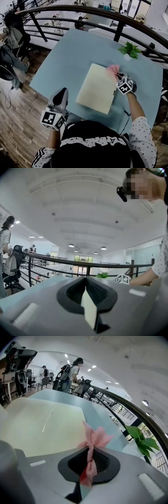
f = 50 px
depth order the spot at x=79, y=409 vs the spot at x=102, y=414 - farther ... spot at x=102, y=414
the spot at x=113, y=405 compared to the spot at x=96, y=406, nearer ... spot at x=96, y=406
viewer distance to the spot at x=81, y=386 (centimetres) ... 148.3
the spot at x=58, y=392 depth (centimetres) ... 49.3
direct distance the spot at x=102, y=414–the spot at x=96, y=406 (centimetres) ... 19.9
